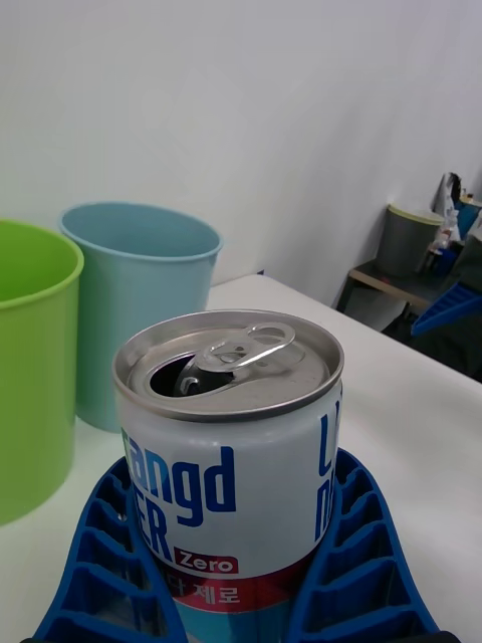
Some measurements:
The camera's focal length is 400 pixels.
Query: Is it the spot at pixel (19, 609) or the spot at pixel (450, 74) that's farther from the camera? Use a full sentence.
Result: Of the spot at pixel (19, 609) and the spot at pixel (450, 74), the camera is farther from the spot at pixel (450, 74).
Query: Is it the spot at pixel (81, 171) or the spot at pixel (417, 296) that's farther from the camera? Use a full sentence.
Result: Of the spot at pixel (81, 171) and the spot at pixel (417, 296), the camera is farther from the spot at pixel (417, 296).
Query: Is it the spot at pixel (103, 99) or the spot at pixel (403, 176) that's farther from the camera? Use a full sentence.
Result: Of the spot at pixel (103, 99) and the spot at pixel (403, 176), the camera is farther from the spot at pixel (403, 176).
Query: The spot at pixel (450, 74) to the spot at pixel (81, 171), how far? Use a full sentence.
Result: From the spot at pixel (450, 74) to the spot at pixel (81, 171) it is 1.40 meters.
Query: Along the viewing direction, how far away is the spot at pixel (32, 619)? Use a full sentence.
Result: The picture puts the spot at pixel (32, 619) at a depth of 0.29 meters.
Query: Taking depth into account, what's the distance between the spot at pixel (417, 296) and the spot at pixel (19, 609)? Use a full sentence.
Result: From the spot at pixel (417, 296) to the spot at pixel (19, 609) it is 1.38 meters.
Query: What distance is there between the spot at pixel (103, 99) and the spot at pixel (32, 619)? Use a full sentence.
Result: The real-world distance between the spot at pixel (103, 99) and the spot at pixel (32, 619) is approximately 0.53 meters.
